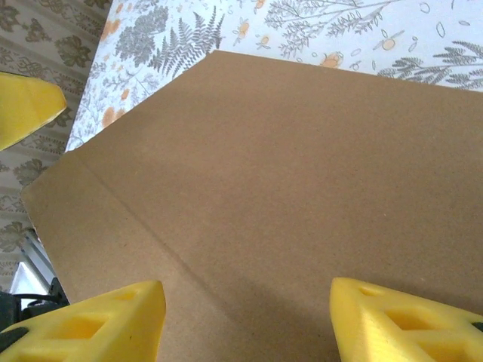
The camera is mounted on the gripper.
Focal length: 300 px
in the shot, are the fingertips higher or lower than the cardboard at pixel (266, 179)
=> In the shot, the fingertips appear lower than the cardboard at pixel (266, 179).
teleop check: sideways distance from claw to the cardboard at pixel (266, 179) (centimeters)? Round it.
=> About 1cm right, I think.
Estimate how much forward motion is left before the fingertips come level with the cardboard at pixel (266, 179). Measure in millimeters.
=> About 69mm, forward only.
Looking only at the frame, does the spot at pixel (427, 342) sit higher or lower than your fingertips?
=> The spot at pixel (427, 342) is lower in the frame.
